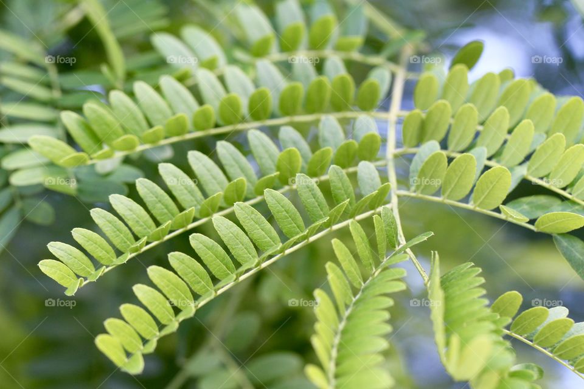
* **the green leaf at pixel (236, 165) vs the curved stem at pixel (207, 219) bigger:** The curved stem.
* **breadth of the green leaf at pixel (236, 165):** 0.3 inches.
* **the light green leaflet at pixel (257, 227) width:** 0.3 inches.
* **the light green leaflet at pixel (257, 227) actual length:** 0.7 inches.
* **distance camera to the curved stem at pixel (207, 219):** 10.5 inches.
